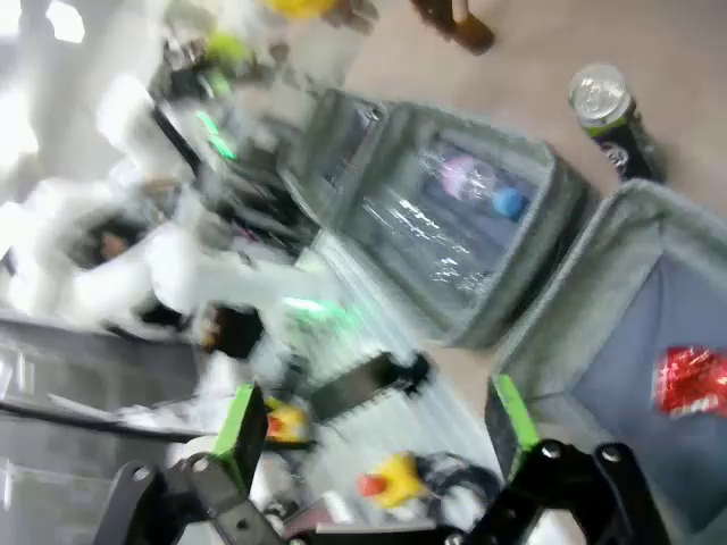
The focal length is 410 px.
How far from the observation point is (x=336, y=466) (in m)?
0.80

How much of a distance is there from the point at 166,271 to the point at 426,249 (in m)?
0.52

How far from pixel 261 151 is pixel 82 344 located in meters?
2.16

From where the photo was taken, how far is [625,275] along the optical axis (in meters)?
0.32

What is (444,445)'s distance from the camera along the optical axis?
24.25 inches

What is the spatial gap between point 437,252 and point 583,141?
230mm

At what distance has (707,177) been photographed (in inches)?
10.83

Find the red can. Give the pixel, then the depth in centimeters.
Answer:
[693,380], 22.7 centimeters

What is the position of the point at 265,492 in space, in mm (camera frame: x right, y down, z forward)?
(-221, 471, 815)

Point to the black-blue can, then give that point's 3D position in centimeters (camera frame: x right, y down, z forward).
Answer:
[613, 119], at (18.6, -12.0, 25.1)

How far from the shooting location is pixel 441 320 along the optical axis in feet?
1.48

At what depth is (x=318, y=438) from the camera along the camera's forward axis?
2.866 ft

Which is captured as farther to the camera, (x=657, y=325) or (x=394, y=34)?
(x=394, y=34)

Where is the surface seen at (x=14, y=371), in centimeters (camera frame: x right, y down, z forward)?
(-262.9, 68.5, 222.7)

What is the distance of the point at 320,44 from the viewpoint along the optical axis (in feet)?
6.40

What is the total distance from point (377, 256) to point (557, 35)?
404mm

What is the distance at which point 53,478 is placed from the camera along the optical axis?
1985 millimetres

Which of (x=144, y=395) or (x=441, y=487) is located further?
(x=144, y=395)

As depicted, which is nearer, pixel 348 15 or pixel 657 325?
pixel 657 325
